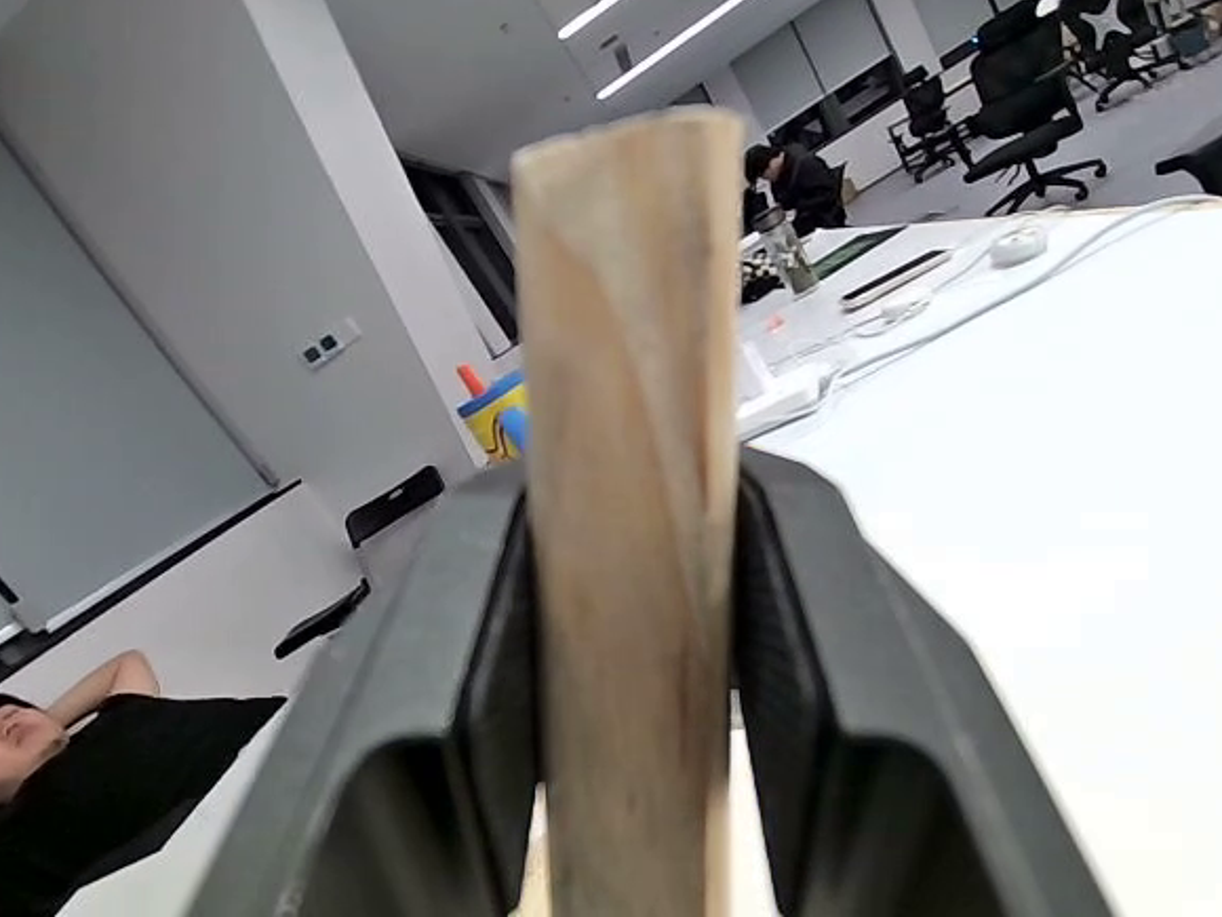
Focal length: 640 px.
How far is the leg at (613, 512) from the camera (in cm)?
6.8
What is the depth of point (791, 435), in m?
0.659
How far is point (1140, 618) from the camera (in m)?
0.252
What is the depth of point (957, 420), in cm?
48.4
